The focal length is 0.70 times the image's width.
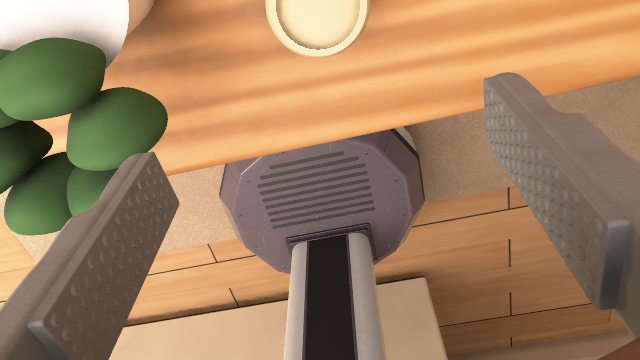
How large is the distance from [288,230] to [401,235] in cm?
29.9

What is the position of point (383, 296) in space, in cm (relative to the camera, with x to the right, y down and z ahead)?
(21.3, 39.1, 152.0)

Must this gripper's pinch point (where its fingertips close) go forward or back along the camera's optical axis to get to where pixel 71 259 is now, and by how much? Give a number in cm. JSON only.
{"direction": "back", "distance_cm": 4.1}

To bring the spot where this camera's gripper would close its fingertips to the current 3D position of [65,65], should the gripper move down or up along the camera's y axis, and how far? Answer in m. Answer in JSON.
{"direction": "up", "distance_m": 0.060}

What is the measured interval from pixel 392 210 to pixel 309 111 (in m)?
0.719

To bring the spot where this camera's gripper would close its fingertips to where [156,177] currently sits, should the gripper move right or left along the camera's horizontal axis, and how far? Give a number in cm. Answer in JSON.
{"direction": "left", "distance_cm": 5.2}

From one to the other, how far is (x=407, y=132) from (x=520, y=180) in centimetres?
114.5

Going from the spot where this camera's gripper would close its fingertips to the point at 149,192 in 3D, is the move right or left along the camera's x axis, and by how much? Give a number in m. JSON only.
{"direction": "left", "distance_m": 0.052}

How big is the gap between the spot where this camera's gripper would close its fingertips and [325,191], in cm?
97.9

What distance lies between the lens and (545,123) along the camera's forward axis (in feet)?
0.338

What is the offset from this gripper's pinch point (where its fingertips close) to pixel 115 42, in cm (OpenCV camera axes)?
(-14.9, -9.0, 18.5)

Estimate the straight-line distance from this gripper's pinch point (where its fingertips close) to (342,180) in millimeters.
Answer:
963

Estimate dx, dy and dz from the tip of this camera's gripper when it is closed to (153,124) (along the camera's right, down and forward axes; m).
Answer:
(-0.116, -0.028, 0.170)

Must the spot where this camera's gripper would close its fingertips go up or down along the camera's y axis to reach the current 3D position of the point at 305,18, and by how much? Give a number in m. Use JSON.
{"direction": "up", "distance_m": 0.108}

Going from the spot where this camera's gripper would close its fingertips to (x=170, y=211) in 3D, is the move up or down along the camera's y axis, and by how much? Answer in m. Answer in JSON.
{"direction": "down", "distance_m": 0.021}

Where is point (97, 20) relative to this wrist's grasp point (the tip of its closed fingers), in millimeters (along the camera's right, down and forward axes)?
(-158, -102, 176)

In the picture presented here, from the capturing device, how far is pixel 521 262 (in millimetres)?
1588

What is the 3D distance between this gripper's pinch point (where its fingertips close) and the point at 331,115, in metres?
0.342

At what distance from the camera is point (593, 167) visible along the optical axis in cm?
8.6

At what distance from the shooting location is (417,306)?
145.2 cm
